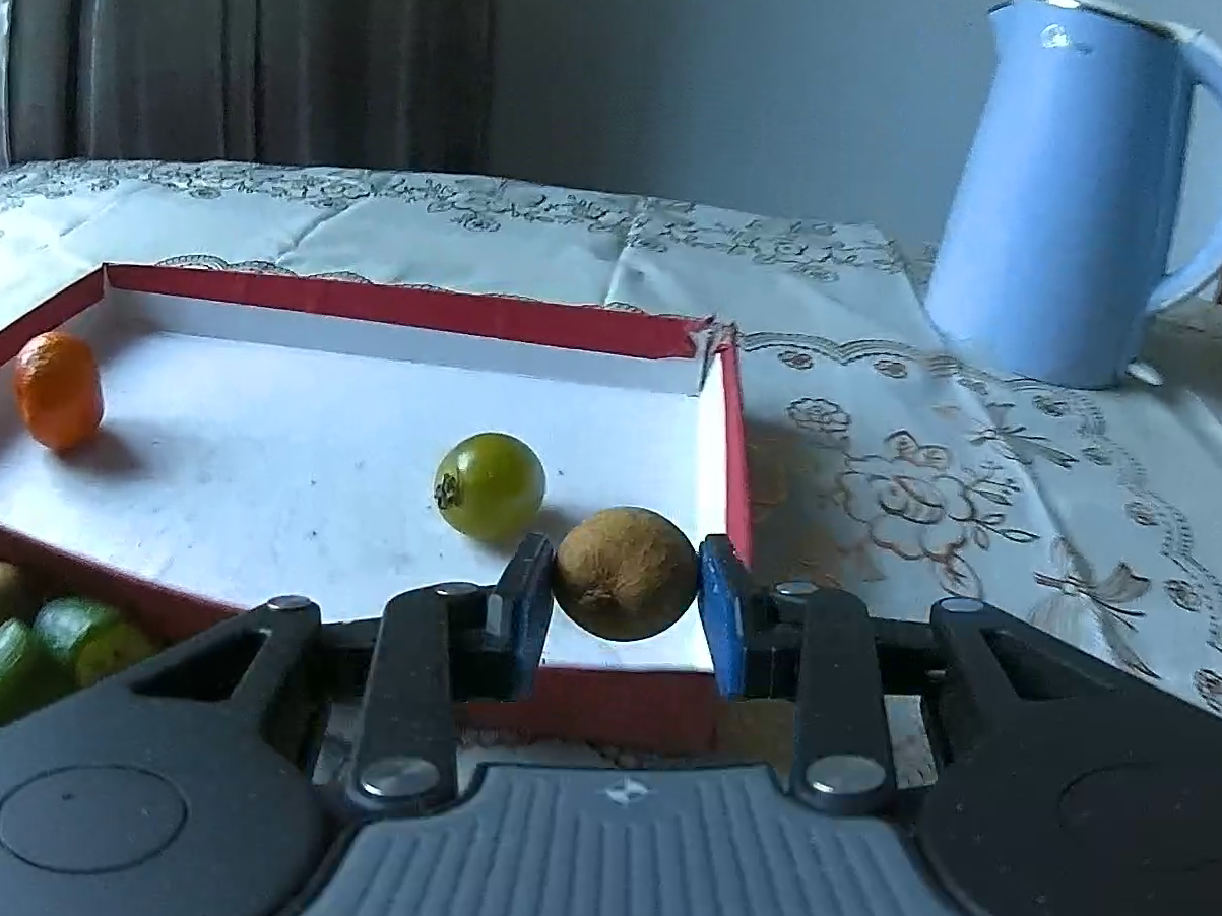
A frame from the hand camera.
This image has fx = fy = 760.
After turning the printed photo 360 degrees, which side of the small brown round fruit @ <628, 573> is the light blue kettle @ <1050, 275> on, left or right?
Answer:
Right.
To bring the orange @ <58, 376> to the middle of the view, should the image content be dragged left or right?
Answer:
Right.
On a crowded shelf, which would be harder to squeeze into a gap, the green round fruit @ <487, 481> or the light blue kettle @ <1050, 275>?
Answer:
The light blue kettle.
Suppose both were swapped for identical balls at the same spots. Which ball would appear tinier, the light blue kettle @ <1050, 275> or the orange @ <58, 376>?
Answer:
The light blue kettle.
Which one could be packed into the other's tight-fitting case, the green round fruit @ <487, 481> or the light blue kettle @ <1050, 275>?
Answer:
The green round fruit.
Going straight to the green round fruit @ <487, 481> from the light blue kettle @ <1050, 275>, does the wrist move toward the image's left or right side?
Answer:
Left.
